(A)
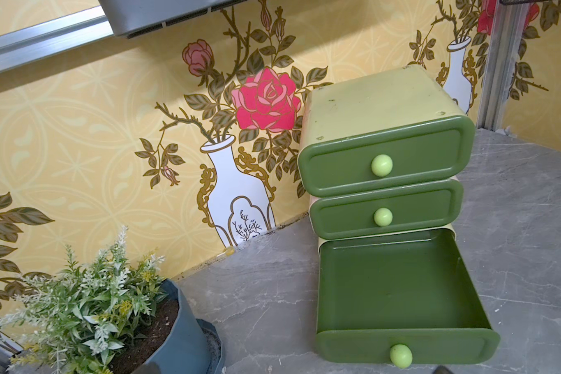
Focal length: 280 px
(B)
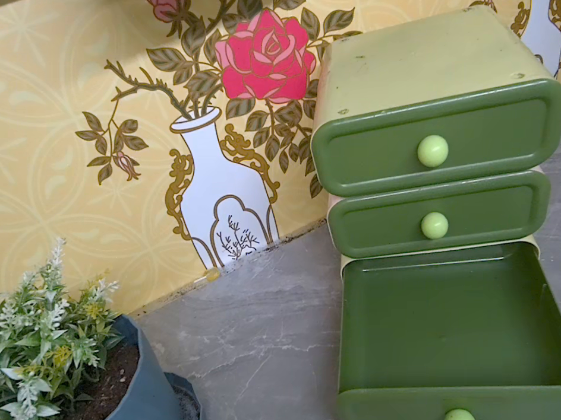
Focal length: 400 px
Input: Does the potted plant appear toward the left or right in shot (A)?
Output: left
